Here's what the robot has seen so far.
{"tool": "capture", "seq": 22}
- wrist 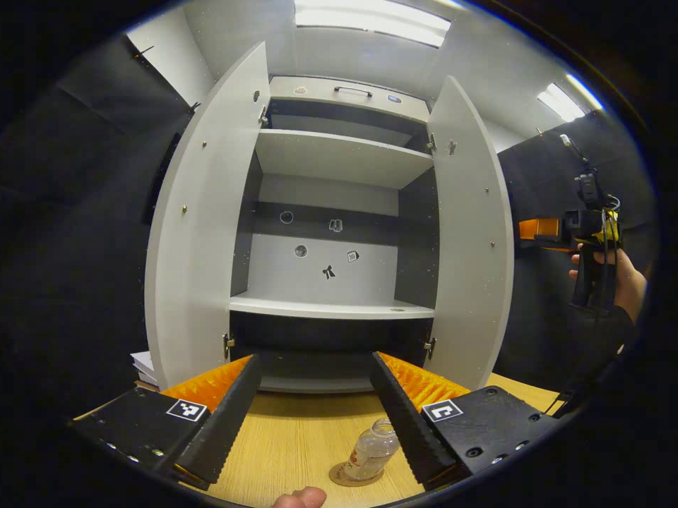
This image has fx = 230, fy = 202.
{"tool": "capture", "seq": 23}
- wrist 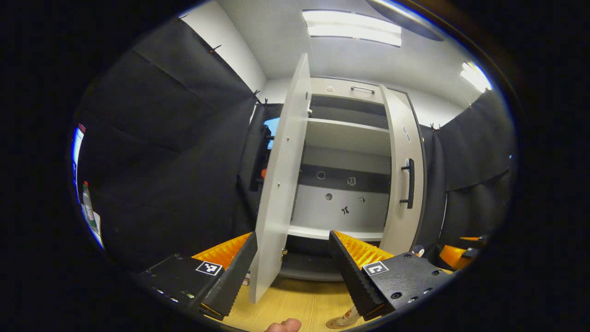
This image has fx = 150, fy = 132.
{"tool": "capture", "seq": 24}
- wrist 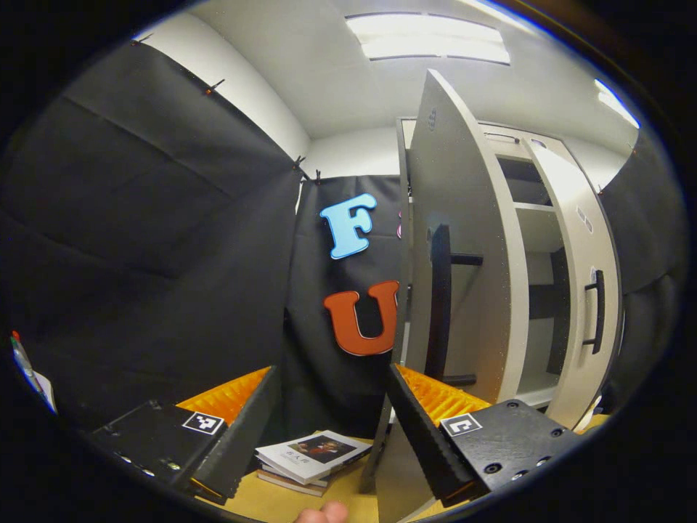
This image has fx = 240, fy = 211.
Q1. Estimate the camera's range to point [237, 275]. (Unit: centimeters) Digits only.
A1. 66.8

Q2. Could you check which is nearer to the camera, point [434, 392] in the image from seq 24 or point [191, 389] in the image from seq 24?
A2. point [434, 392] in the image from seq 24

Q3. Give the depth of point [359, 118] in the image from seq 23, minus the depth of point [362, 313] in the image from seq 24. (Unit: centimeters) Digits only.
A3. -17.8

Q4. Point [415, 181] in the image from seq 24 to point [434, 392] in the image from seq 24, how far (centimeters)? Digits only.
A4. 37.9

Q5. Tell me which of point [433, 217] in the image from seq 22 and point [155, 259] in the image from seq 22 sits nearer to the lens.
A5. point [155, 259] in the image from seq 22

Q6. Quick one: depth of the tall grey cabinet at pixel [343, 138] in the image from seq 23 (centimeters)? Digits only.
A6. 61.8

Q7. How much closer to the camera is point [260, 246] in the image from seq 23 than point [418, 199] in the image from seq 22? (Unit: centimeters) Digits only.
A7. 46.5

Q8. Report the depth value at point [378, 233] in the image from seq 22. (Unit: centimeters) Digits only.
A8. 76.0

